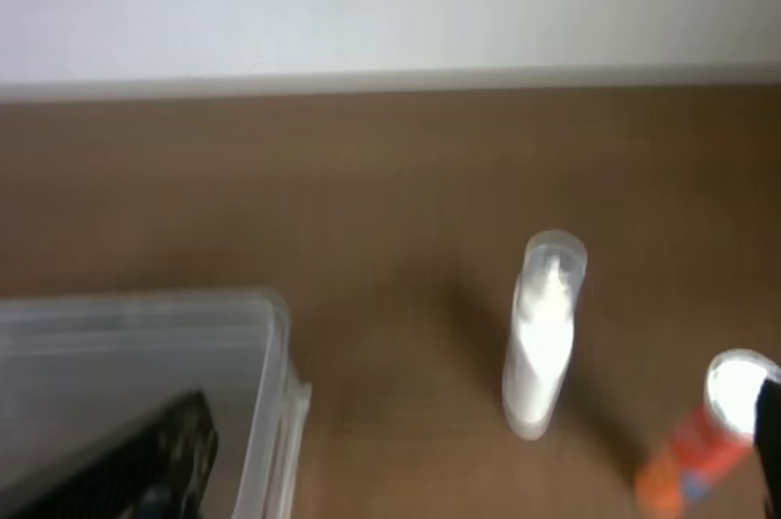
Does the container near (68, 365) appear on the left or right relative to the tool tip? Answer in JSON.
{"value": "left"}
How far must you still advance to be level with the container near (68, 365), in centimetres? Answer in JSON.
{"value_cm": 21.7}
